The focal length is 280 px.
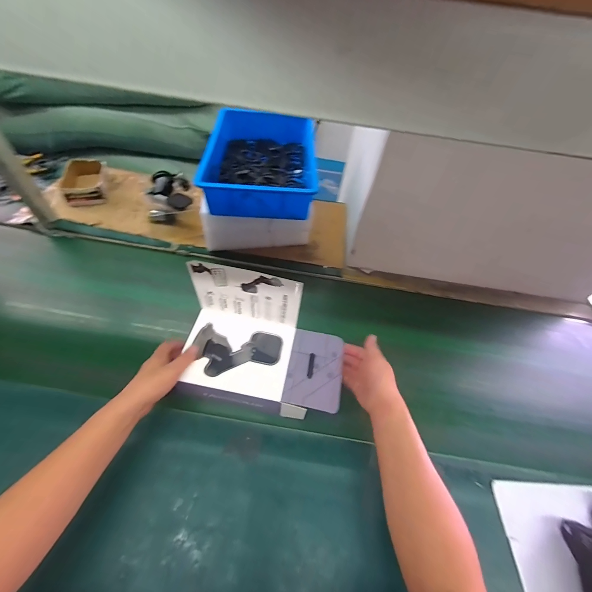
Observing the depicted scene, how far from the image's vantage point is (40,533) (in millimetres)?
342

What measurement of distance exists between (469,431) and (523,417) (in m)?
0.143

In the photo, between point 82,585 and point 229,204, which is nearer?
point 82,585

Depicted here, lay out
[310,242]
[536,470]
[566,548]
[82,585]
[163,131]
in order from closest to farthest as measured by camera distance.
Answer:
1. [82,585]
2. [566,548]
3. [536,470]
4. [310,242]
5. [163,131]

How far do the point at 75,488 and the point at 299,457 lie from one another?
32.5 cm

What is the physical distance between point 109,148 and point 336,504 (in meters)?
2.060

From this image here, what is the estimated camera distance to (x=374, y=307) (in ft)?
4.323

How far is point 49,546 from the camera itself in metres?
0.348

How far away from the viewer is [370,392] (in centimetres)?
47.0

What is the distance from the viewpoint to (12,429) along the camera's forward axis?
2.328 ft

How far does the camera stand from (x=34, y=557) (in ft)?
1.103

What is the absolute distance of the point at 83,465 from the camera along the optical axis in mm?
380

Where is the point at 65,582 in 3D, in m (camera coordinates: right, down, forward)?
(-0.308, 0.383, 0.378)

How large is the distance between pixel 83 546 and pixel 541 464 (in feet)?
2.535

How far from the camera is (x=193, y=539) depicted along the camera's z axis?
0.425m

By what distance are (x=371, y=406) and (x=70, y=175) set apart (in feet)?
3.703

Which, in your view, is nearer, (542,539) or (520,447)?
(542,539)

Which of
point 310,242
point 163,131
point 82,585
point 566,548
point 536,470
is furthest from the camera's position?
point 163,131

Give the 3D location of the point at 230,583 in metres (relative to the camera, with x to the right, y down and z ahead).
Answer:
(-0.091, 0.400, 0.393)

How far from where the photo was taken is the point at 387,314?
1281 millimetres

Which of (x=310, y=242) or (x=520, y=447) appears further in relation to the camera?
(x=310, y=242)

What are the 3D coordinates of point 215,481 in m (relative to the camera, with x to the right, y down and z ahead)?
(-0.134, 0.308, 0.469)

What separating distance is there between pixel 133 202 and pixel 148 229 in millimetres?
228
